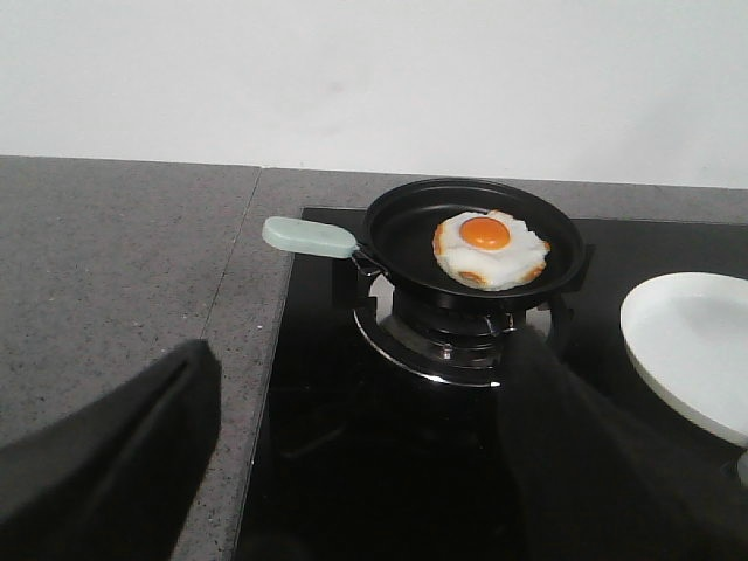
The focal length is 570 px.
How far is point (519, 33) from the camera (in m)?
0.622
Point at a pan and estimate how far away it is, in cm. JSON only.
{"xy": [388, 221], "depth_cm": 46.7}
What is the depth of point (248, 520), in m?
0.326
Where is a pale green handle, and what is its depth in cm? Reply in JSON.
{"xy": [289, 234], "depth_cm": 36.9}
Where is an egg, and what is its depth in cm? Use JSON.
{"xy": [489, 251], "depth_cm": 43.7}
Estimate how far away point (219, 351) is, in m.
0.441
